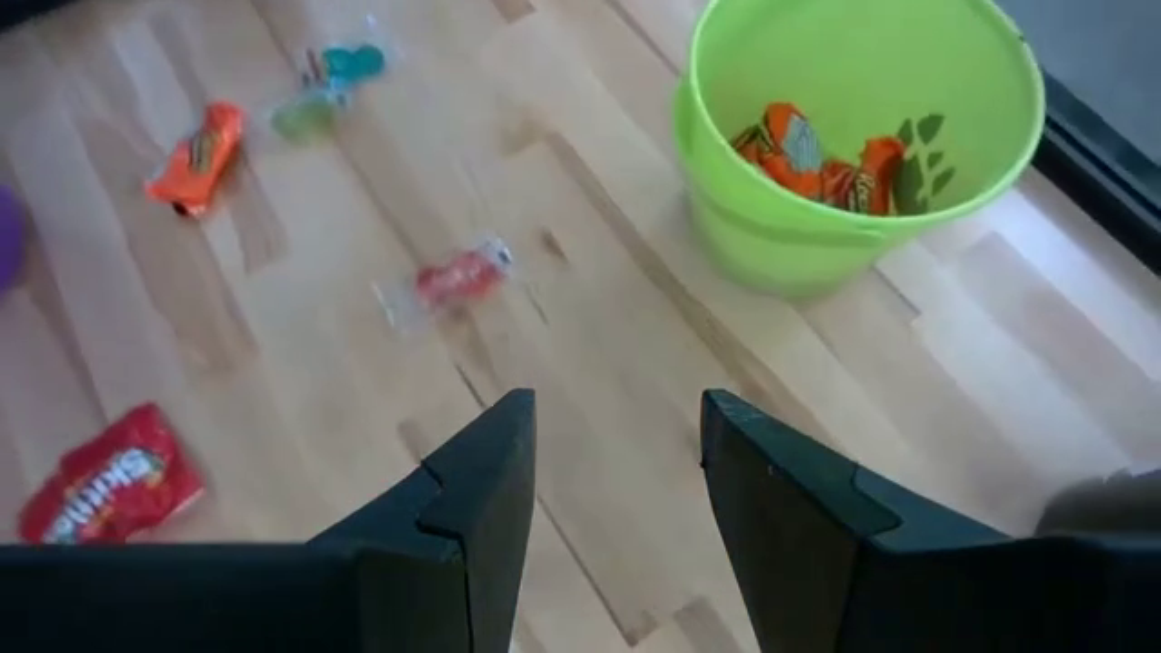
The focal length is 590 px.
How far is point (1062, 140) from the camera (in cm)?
34.7
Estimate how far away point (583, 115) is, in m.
0.38
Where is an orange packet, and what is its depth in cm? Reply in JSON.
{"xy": [184, 187], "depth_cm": 35.4}
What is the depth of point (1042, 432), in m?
0.30
